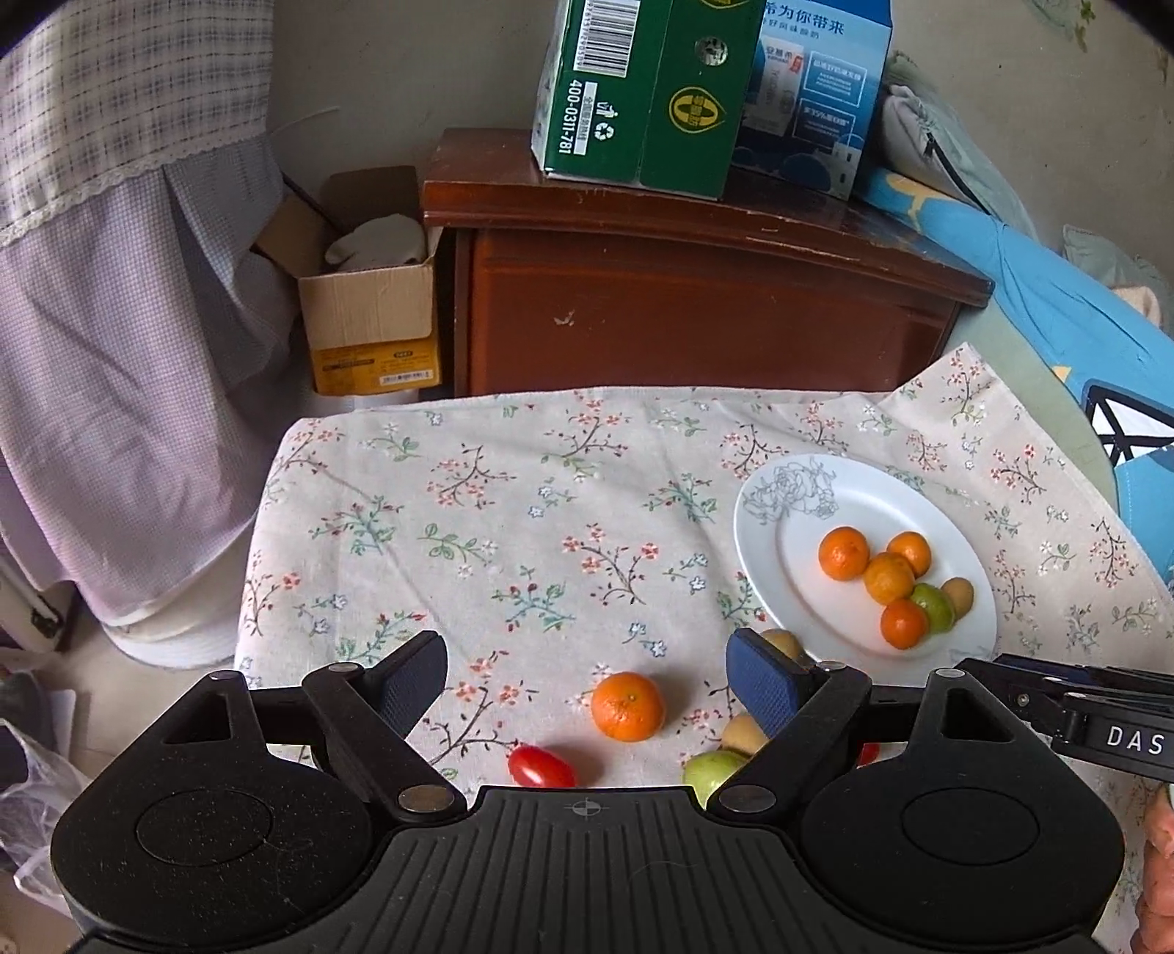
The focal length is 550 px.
Question: Dragging the mouse pointer from the green fruit at (935, 604) to the orange at (625, 704) in this image, which way would it move, right or left?
Answer: left

Question: Trimming the image from the top edge downward, which of the red cherry tomato at (536, 766) or the green fruit at (935, 604) stays visible longer?
Answer: the red cherry tomato

Question: If the red cherry tomato at (536, 766) tows the green fruit at (935, 604) behind it, which way is the pair heading in the image, left or right?
Answer: left

